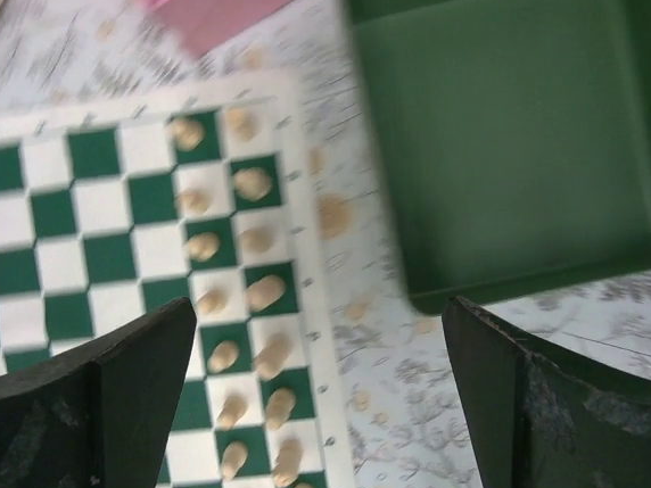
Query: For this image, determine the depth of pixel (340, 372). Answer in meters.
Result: 0.306
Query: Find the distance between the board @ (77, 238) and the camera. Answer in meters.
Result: 0.315
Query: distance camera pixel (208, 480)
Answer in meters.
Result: 0.310
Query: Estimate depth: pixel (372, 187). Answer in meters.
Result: 0.304
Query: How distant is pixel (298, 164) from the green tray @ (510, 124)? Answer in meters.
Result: 0.144
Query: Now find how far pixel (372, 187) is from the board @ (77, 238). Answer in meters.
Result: 0.212
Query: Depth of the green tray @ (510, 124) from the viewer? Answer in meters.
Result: 0.299
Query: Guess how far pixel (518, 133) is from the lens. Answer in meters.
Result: 0.298
